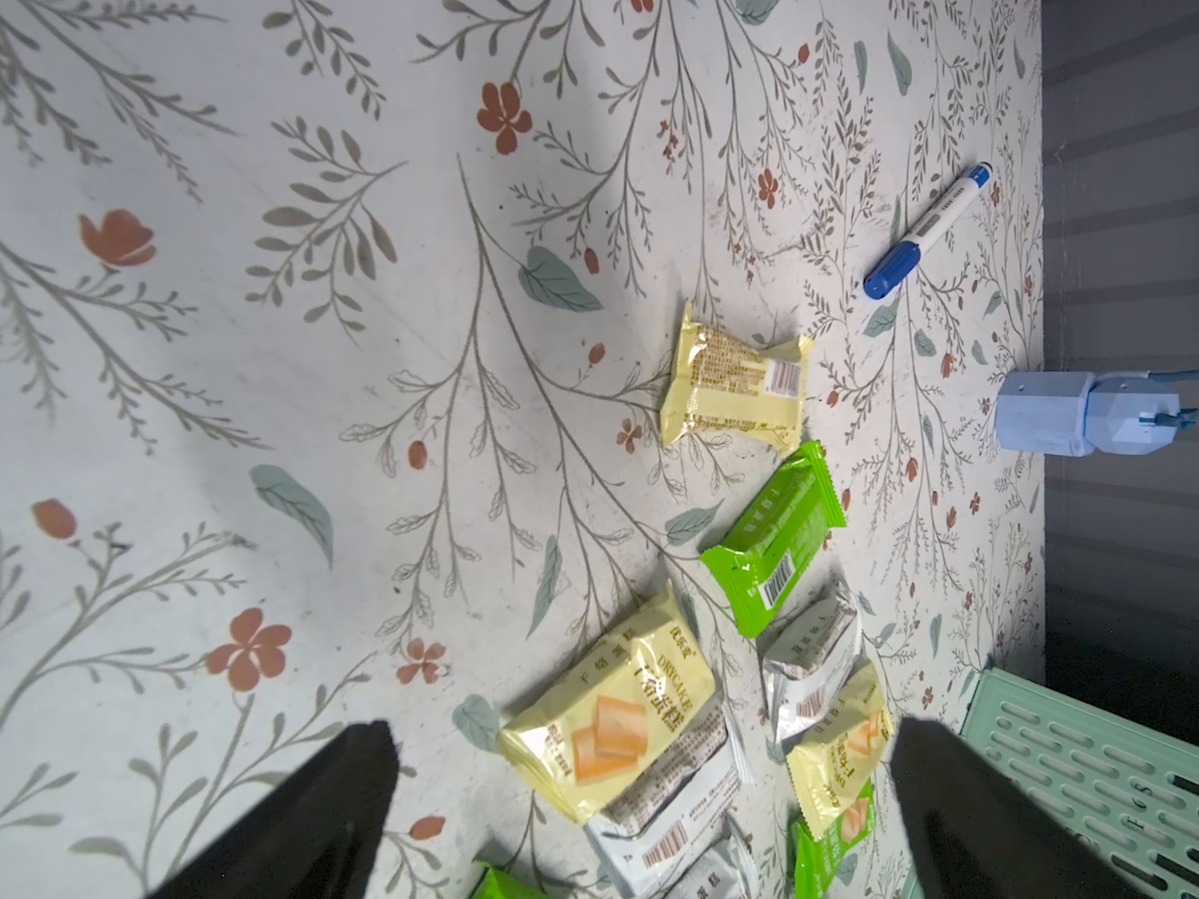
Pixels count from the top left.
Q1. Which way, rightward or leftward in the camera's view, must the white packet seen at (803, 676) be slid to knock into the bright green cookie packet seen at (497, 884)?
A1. leftward

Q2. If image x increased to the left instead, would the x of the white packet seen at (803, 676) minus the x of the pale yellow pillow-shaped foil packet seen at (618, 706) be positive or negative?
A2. negative

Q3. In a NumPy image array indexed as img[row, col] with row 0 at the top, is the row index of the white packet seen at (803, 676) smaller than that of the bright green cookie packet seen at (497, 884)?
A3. yes

